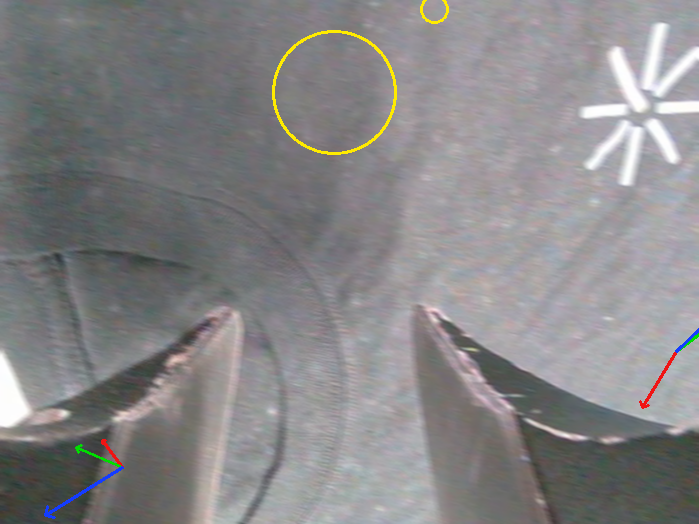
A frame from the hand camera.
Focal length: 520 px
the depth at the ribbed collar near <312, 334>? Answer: 177 mm.
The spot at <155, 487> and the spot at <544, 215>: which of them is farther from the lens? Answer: The spot at <544, 215>.
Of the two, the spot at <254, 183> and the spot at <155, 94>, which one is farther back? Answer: The spot at <254, 183>.
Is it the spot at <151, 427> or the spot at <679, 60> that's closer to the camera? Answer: The spot at <151, 427>.
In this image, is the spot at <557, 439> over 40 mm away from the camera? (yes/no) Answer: Yes.
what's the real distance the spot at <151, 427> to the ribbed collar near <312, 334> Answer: 101 mm.
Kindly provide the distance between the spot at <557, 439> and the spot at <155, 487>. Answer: 59 mm.
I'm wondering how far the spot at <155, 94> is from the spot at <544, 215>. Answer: 137 mm.
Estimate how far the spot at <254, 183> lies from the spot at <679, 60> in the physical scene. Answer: 154 mm.
